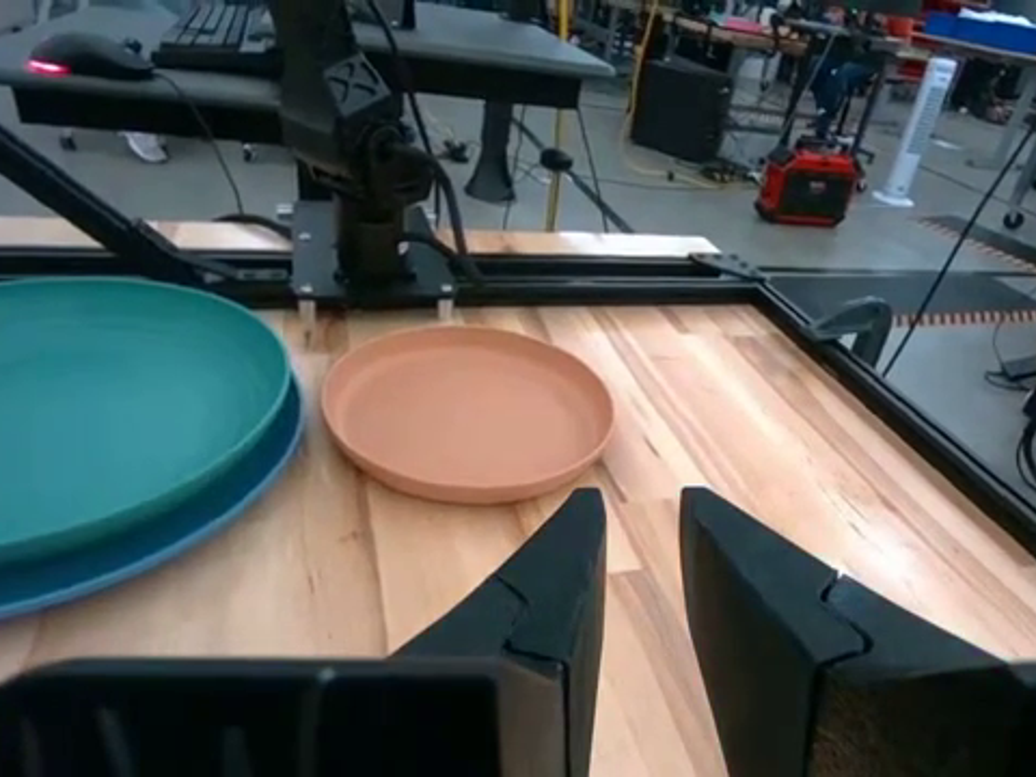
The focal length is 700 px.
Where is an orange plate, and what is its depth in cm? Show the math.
Location: (467, 411)
Edge pixels: (324, 415), (611, 415)
Apparent span = 611 - 324 = 287 px
Physical span: about 18.5 cm
Distance from the camera = focal length * physical span / apparent span = 700 * 18.5 / 287 = 45.1 cm
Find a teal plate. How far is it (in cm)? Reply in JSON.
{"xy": [93, 389], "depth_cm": 41.6}
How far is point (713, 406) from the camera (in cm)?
52.4
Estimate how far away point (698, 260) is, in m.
0.731
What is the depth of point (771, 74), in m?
4.748
